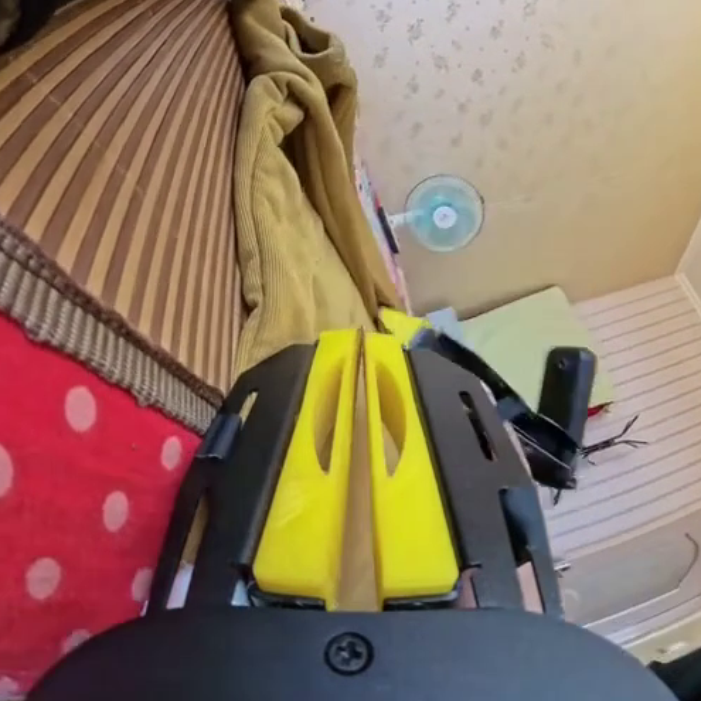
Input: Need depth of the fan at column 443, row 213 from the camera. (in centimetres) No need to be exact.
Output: 189
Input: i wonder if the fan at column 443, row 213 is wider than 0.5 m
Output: No.
